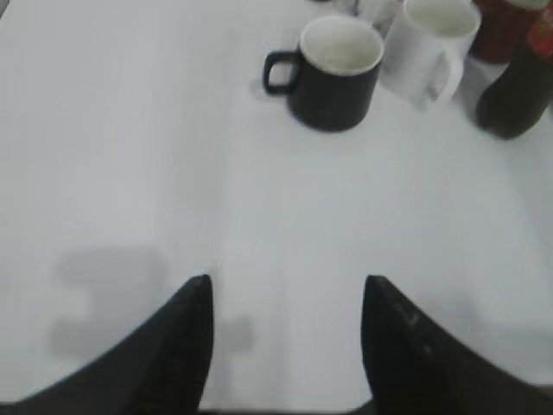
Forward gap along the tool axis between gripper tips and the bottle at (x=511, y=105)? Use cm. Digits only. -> 32.3
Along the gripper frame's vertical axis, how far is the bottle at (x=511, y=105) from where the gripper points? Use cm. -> 0.5 up
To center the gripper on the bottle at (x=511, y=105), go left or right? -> right
